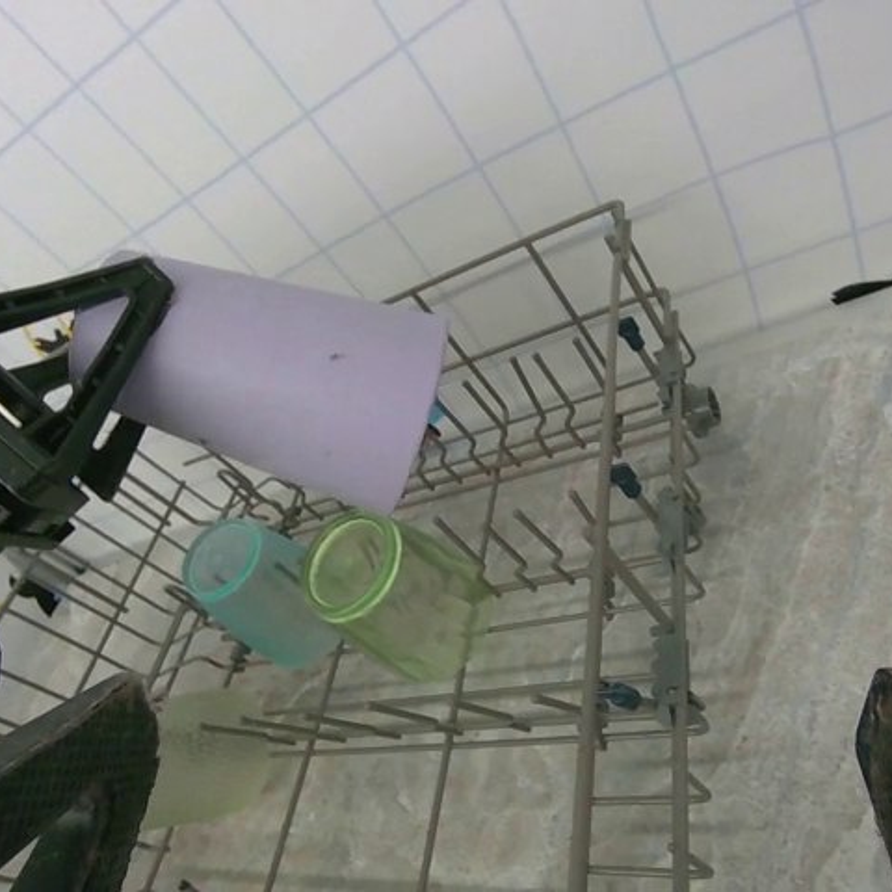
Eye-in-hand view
Operator: Which direction, left or right, should a viewer glance to move from the pale green cup at (406, 595) over to the teal cup at (261, 593) in this picture? Return JSON.
Robot: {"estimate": "left"}
Operator: In a sideways sweep starting at the far right edge of the camera view, does the gripper line up with the pale green cup at (406, 595) after or before its current spot? Return JSON.
Robot: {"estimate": "after"}
Operator: Where would you grab the lavender cup at (281, 380), its left or right side, to pull it in toward the middle of the image? Return JSON.
Robot: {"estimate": "right"}
Operator: If the teal cup at (261, 593) is the target, is a rightward correction in the camera view the wrong move? Return JSON.
Robot: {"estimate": "yes"}
Operator: Panning which way, right or left, would be sensible if you want the lavender cup at (281, 380) centred in the shot? Return JSON.
Robot: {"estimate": "left"}
Operator: If this image loads line by line from the top down, which of the lavender cup at (281, 380) or the teal cup at (261, 593) appears on screen first? Return JSON.
Robot: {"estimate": "the lavender cup"}
